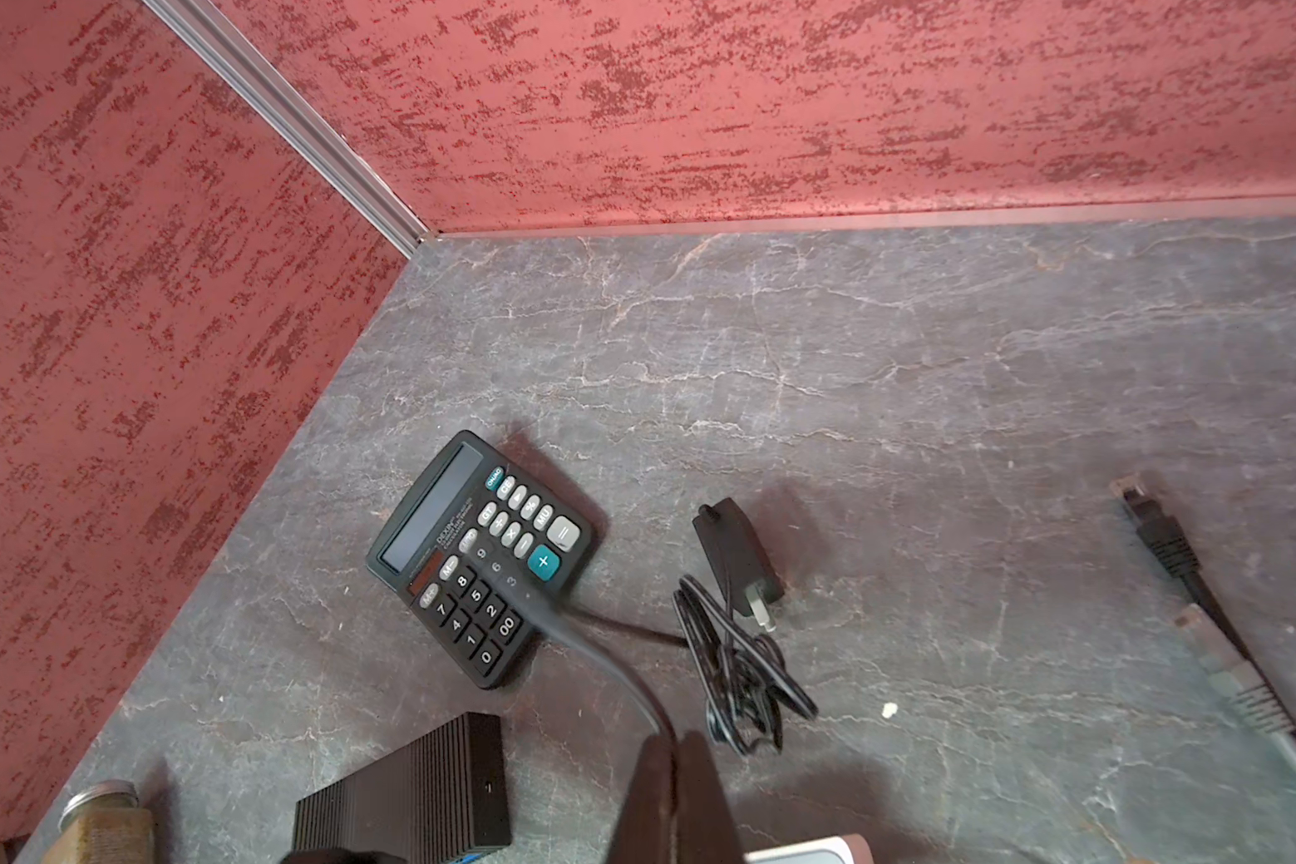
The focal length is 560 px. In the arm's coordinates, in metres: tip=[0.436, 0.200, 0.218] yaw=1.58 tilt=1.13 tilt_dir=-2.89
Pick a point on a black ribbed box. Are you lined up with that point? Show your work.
Black ribbed box: pixel (411, 793)
Where the gripper would land if lowered vertically: (869, 823)
Error right in the picture ≈ -0.250 m
Error up in the picture ≈ 0.018 m
Picture right, in the arm's axes = (cos(yaw), sin(yaw)) = (cos(1.58), sin(1.58)) = (-0.009, 1.000)
Picture up, in the arm's axes = (-sin(yaw), cos(yaw)) = (-1.000, -0.009)
Move = error right · picture right + error up · picture up = -0.250 · (-0.009, 1.000) + 0.018 · (-1.000, -0.009) = (-0.016, -0.250) m
Target = tip + move = (0.436, 0.200) + (-0.016, -0.250) = (0.420, -0.050) m
Length of the move = √((-0.016)² + (-0.250)²) = 0.251 m
Lined up (within 0.02 m)? 0.251 ≥ 0.02, so no
